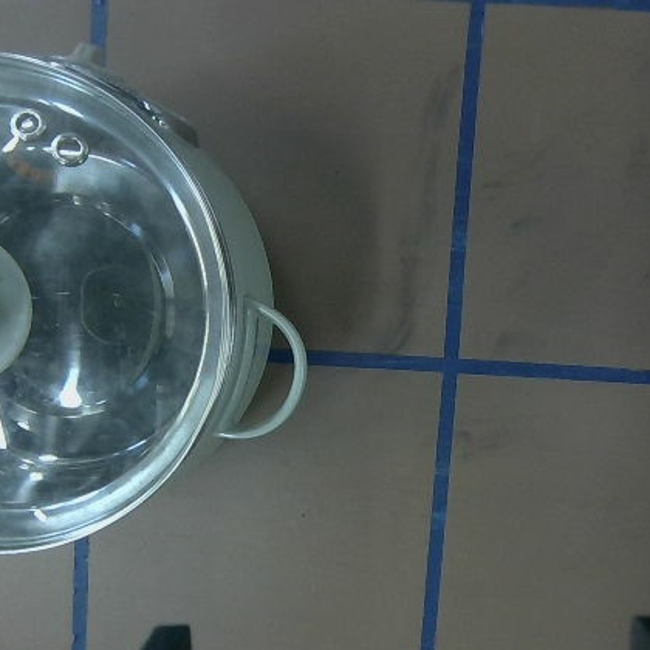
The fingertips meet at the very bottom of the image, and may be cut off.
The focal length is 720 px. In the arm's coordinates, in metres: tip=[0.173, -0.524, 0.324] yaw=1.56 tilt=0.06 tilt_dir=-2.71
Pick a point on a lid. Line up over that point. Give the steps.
Lid: pixel (27, 308)
Spot straight below the gripper: (383, 439)
Gap right in the image ~ -0.158 m
Gap up in the image ~ 0.082 m
Image right, in the arm's axes = (cos(yaw), sin(yaw)) = (cos(1.56), sin(1.56)) = (0.011, 1.000)
Image up, in the arm's axes = (-sin(yaw), cos(yaw)) = (-1.000, 0.011)
Move = gap right * image right + gap up * image up = -0.158 * (0.011, 1.000) + 0.082 * (-1.000, 0.011) = (-0.084, -0.157) m
Goal = tip + move = (0.173, -0.524) + (-0.084, -0.157) = (0.089, -0.681) m
Length of the move = sqrt((-0.084)**2 + (-0.157)**2) = 0.178 m
Lined up already (within 0.02 m)? 0.178 >= 0.02, so no
